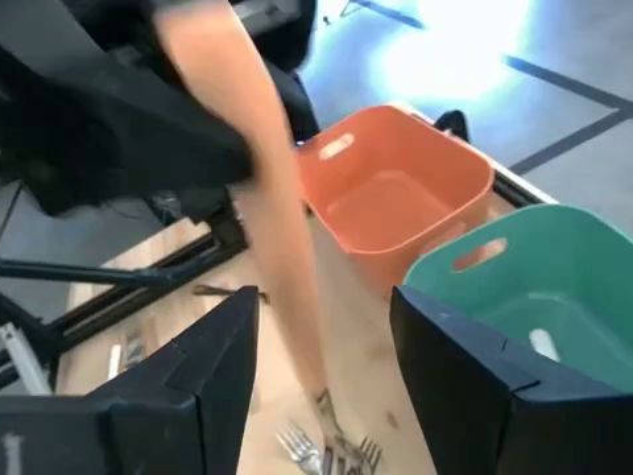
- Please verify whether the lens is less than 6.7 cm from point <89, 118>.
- nope
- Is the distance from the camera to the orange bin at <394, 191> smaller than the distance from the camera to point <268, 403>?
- nope
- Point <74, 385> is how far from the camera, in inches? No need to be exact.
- ~26 in
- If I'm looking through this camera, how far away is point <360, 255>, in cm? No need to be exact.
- ~46 cm
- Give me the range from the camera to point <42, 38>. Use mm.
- ~96 mm
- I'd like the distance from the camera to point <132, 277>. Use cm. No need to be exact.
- ~68 cm
